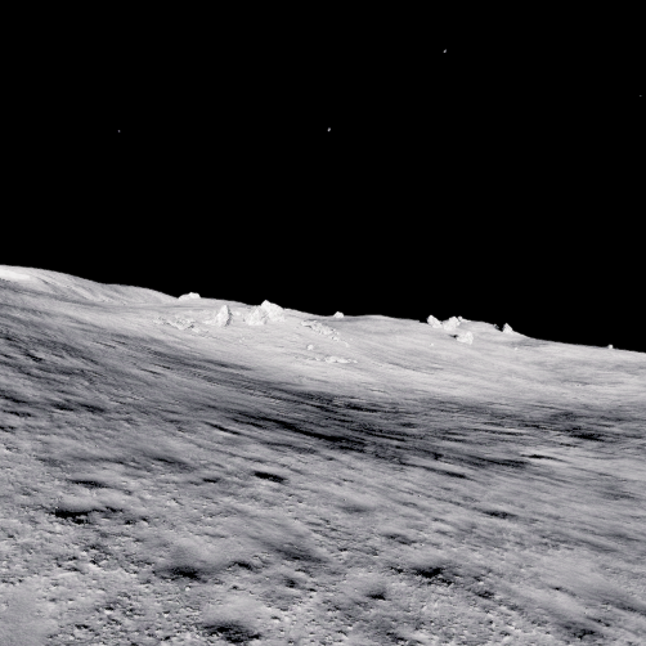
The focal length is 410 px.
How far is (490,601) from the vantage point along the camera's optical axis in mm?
6562

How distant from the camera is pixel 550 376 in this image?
65.1m

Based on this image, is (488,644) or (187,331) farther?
(187,331)

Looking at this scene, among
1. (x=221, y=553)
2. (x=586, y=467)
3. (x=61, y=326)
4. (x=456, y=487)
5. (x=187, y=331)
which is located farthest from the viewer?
(x=187, y=331)

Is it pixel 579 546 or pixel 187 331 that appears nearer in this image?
pixel 579 546

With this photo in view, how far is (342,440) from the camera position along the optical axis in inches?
578

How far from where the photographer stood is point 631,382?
215ft

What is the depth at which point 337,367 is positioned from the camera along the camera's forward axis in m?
39.8

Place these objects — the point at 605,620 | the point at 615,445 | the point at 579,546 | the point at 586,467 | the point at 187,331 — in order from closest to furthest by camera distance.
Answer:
the point at 605,620 < the point at 579,546 < the point at 586,467 < the point at 615,445 < the point at 187,331

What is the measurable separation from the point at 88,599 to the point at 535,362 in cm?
8130

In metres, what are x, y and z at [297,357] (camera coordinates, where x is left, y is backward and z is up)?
(2.48, -40.50, -3.43)

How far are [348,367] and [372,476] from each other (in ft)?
97.1

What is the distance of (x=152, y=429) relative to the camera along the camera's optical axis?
11120 mm

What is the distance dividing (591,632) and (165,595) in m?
6.18

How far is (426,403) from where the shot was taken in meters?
30.6

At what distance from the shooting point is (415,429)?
20.3 meters

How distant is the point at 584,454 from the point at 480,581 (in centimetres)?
1683

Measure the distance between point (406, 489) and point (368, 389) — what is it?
2218 centimetres

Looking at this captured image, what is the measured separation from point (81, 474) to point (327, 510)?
189 inches

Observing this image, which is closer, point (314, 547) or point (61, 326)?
point (314, 547)

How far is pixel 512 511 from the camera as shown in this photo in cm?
1088

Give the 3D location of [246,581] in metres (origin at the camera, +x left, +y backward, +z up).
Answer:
(1.07, -5.78, -3.59)

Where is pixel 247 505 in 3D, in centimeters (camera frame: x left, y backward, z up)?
(145, -799, -352)
